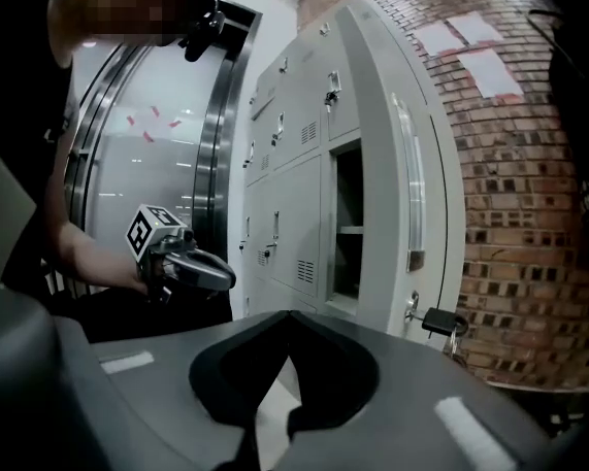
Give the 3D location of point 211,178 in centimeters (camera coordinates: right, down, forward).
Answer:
(-52.4, -36.5, 89.7)

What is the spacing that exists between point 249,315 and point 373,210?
36.82 inches

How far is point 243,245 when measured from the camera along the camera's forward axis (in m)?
0.847

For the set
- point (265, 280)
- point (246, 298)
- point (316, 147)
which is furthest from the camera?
point (246, 298)

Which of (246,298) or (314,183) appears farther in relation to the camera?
(246,298)

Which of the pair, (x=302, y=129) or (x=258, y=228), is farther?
(x=258, y=228)

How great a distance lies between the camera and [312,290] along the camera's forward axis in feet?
1.470

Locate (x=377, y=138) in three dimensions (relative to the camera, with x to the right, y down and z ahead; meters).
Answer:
(0.040, -0.048, 0.064)

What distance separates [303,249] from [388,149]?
0.433 meters

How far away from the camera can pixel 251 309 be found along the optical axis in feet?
2.579

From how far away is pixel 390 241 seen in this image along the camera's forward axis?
0.201 ft

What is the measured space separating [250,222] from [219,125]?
0.746 metres

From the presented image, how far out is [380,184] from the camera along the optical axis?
0.212 ft

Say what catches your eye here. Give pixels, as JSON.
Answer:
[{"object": "brick wall", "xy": [520, 216]}, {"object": "padlock", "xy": [444, 323]}]

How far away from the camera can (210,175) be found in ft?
2.927

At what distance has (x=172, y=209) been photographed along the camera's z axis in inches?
32.44

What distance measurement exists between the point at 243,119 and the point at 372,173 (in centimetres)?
109.7

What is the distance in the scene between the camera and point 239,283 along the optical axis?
2.856ft
